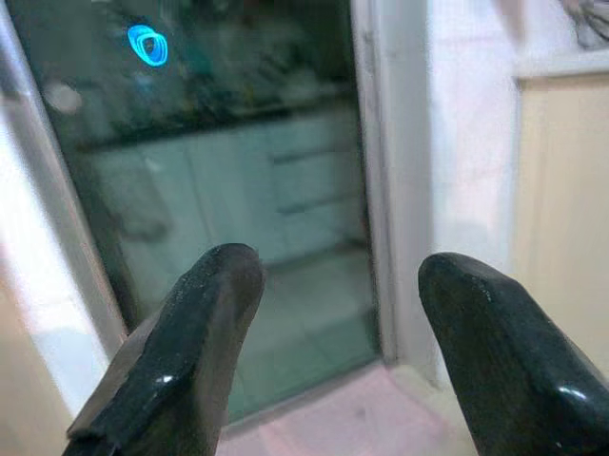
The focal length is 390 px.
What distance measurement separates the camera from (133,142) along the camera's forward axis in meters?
0.782

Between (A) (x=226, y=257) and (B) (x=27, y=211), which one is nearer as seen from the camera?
(A) (x=226, y=257)

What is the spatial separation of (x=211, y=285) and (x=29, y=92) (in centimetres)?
66.4

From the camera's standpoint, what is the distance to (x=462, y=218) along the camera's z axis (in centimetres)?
94.2

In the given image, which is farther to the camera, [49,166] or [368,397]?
[368,397]

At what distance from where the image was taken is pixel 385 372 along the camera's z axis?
1076 millimetres

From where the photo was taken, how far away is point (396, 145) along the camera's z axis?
914mm

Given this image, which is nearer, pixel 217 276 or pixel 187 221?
pixel 217 276

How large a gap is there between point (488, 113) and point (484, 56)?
0.398 feet

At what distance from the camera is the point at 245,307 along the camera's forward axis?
84 millimetres

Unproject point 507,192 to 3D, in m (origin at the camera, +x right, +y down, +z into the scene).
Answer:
(0.496, -0.087, 0.960)

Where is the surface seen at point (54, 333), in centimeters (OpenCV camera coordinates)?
(-39.4, 16.7, 60.1)

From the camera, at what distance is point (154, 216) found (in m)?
0.828

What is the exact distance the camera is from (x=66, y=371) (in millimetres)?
618

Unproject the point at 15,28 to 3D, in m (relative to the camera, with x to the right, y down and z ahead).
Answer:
(-0.427, -0.292, 0.567)

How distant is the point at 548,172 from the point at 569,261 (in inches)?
8.34

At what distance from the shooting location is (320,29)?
86.7 cm

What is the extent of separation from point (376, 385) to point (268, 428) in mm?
302

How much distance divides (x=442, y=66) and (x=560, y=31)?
27.7 cm

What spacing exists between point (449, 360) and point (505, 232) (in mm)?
1032

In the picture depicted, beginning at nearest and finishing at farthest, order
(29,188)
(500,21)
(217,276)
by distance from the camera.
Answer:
(217,276) → (29,188) → (500,21)

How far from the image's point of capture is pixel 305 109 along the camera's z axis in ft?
3.003

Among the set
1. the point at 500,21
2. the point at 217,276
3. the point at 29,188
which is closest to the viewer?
the point at 217,276
